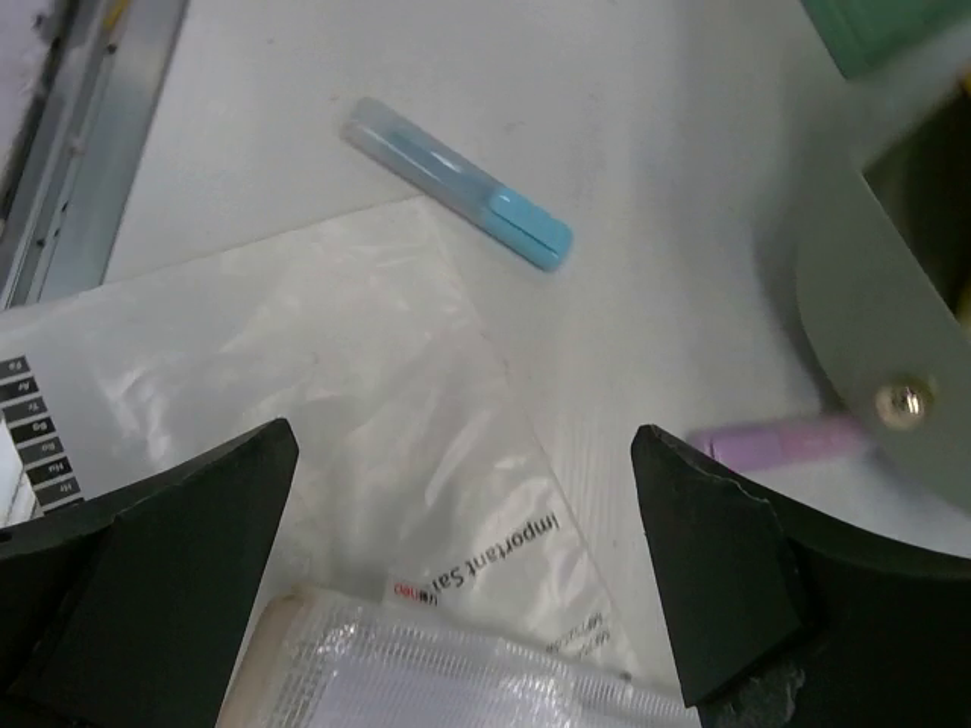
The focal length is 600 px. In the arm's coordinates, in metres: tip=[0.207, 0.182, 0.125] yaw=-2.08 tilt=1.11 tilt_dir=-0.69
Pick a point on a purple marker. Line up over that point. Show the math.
Purple marker: at (747, 448)
Where the gripper would land: (381, 457)
Offset right in the picture ≈ 0.177 m
Offset up in the picture ≈ 0.009 m
Picture right, in the arm's axes = (cos(yaw), sin(yaw)) = (cos(-2.08), sin(-2.08)) = (-0.487, -0.873)
Picture up, in the arm's axes = (-sin(yaw), cos(yaw)) = (0.873, -0.487)
Move = offset right × picture right + offset up × picture up = 0.177 × (-0.487, -0.873) + 0.009 × (0.873, -0.487) = (-0.078, -0.159) m
Target = tip + move = (0.207, 0.182) + (-0.078, -0.159) = (0.129, 0.023) m
Distance to move = √((-0.078)² + (-0.159)²) = 0.177 m
Lined up already (within 0.02 m)? 0.177 ≥ 0.02, so no
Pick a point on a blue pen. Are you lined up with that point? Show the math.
Blue pen: at (375, 129)
Where the gripper would land: (381, 457)
Offset right in the picture ≈ -0.010 m
Offset up in the picture ≈ 0.151 m
Picture right, in the arm's axes = (cos(yaw), sin(yaw)) = (cos(-2.08), sin(-2.08)) = (-0.487, -0.873)
Picture up, in the arm's axes = (-sin(yaw), cos(yaw)) = (0.873, -0.487)
Move = offset right × picture right + offset up × picture up = -0.010 × (-0.487, -0.873) + 0.151 × (0.873, -0.487) = (0.137, -0.065) m
Target = tip + move = (0.207, 0.182) + (0.137, -0.065) = (0.344, 0.117) m
Distance to move = √(0.137² + (-0.065)²) = 0.152 m
Lined up (within 0.02 m)? 0.152 ≥ 0.02, so no
